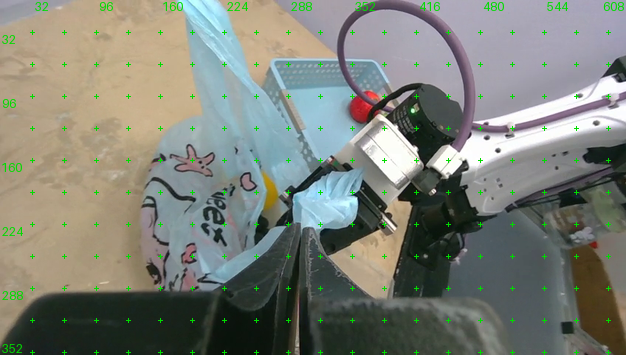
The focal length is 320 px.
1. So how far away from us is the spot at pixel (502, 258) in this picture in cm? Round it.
That's 79 cm.
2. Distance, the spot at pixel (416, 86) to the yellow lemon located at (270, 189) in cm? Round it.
About 18 cm, straight-line.
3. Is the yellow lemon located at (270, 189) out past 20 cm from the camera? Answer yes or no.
yes
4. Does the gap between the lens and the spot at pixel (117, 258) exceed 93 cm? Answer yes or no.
no
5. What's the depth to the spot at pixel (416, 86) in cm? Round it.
About 29 cm from the camera.
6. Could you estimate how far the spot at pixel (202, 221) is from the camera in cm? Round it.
The spot at pixel (202, 221) sits about 29 cm away.
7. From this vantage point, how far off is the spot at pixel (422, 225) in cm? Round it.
Roughly 67 cm.
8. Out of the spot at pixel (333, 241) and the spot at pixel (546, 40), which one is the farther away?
The spot at pixel (546, 40) is deeper.
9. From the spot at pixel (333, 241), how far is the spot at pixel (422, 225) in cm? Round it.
Just about 47 cm.
